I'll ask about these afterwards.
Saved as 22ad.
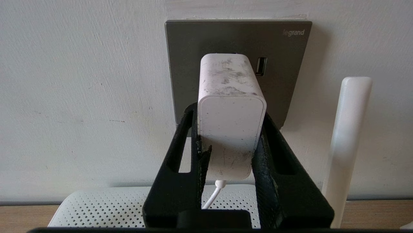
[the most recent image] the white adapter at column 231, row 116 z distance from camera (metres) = 0.094
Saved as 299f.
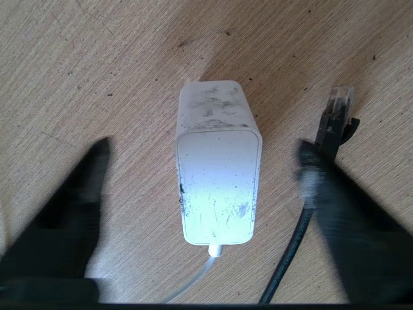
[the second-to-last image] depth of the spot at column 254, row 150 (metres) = 0.106
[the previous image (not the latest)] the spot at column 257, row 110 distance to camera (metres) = 0.093
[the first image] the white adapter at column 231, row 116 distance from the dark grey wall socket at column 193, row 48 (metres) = 0.058
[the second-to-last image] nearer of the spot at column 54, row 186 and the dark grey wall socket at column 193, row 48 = dark grey wall socket at column 193, row 48
